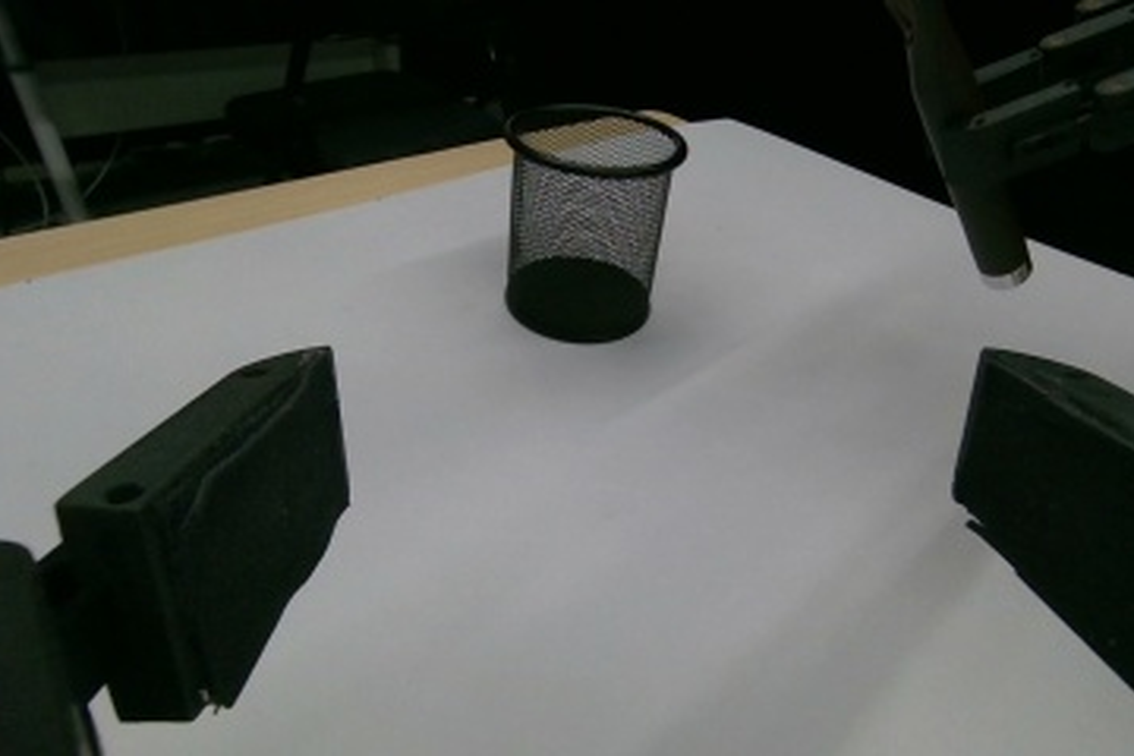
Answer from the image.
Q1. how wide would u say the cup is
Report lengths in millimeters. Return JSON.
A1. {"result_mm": 75}

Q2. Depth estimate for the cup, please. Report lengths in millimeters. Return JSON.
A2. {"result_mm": 347}

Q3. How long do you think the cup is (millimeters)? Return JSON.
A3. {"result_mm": 128}

